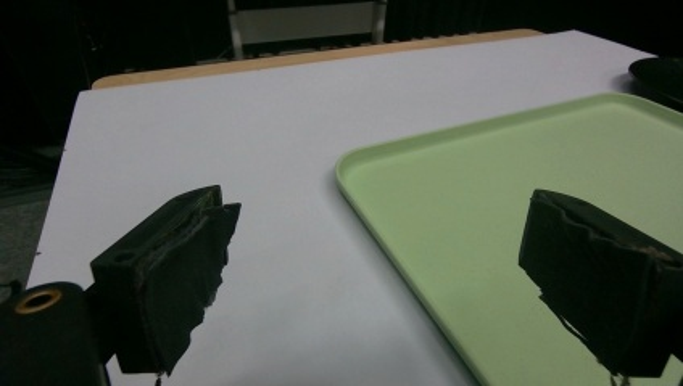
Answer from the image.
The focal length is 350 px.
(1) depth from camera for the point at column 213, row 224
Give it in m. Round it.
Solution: 0.08 metres
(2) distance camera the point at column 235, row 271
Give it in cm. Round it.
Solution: 21 centimetres
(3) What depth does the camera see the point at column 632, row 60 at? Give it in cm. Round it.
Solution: 53 centimetres
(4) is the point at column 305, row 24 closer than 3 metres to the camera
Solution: yes
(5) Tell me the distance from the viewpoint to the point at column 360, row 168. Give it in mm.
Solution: 293 millimetres
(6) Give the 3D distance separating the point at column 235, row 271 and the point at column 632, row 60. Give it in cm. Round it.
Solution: 65 centimetres
